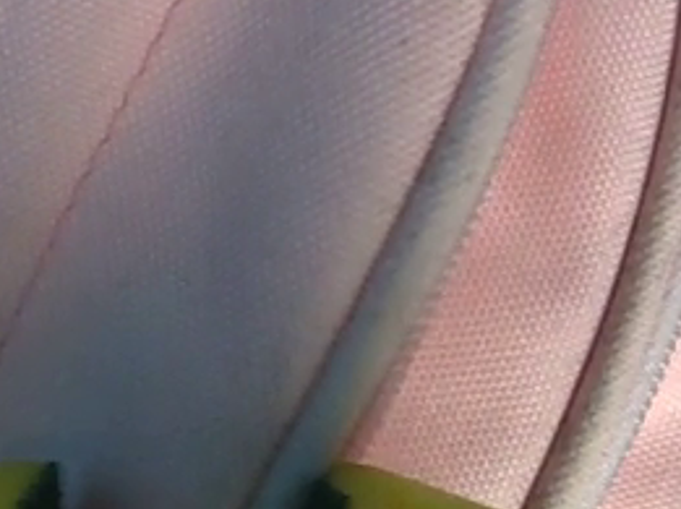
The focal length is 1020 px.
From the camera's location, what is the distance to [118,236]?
3.62 inches

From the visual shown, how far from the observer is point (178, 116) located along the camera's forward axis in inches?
3.57

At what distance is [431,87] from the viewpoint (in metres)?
0.087

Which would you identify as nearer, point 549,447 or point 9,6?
point 9,6

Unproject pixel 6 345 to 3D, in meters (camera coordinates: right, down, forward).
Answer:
(-0.031, 0.009, 0.093)

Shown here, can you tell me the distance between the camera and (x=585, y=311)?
0.347 feet

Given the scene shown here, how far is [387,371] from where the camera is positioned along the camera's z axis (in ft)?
0.304

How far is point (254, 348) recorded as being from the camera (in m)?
0.091

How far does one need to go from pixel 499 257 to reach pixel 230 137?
29 mm

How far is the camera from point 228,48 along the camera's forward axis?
8.9 centimetres

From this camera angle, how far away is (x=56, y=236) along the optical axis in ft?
0.301

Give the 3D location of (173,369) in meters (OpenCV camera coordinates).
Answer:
(-0.015, 0.010, 0.092)

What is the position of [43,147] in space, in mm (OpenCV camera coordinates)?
(-27, -10, 89)

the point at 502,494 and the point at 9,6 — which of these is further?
the point at 502,494

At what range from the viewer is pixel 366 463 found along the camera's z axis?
99 millimetres

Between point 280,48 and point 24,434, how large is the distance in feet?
0.142

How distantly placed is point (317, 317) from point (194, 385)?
0.042 ft

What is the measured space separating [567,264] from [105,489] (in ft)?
0.160
